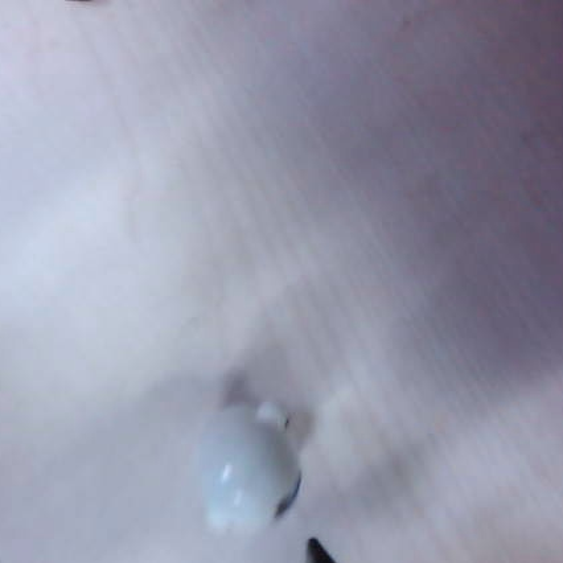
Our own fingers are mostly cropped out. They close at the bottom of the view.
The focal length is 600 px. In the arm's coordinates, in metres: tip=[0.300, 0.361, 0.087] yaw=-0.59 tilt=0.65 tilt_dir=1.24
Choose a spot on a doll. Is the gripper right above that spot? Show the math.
Doll: pixel (249, 465)
Spot straight below the gripper: (216, 484)
Offset right in the image ≈ 0.013 m
Offset up in the image ≈ 0.010 m
Image right, in the arm's axes = (cos(yaw), sin(yaw)) = (cos(-0.59), sin(-0.59)) = (0.831, -0.556)
Image up, in the arm's axes = (-sin(yaw), cos(yaw)) = (0.556, 0.831)
Move = offset right * image right + offset up * image up = 0.013 * (0.831, -0.556) + 0.010 * (0.556, 0.831) = (0.016, 0.001) m
Goal = tip + move = (0.300, 0.361) + (0.016, 0.001) = (0.316, 0.362) m
Distance to move = sqrt(0.016^2 + 0.001^2) = 0.016 m
Lined up (within 0.02 m)? 0.016 < 0.02, so yes
